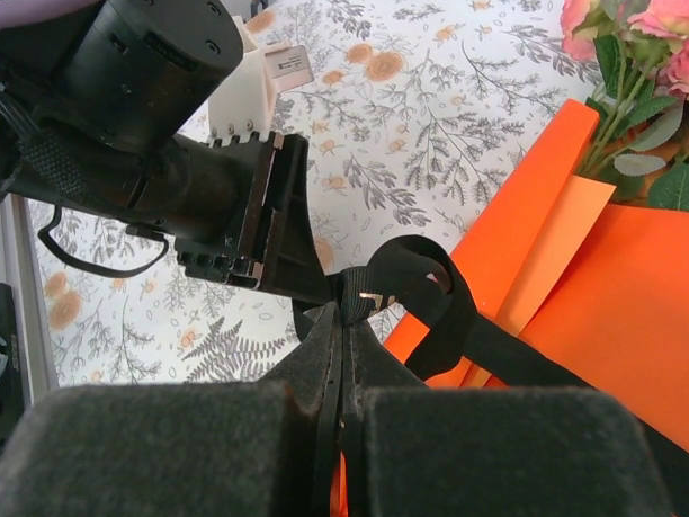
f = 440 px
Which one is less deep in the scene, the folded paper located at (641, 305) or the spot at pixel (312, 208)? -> folded paper located at (641, 305)
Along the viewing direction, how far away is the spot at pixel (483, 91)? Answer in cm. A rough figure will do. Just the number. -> 39
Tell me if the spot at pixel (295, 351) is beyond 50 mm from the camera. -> Yes.
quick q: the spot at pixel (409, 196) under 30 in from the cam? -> Yes.
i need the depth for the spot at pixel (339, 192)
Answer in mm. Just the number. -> 393
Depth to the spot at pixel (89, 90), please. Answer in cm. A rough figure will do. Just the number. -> 16
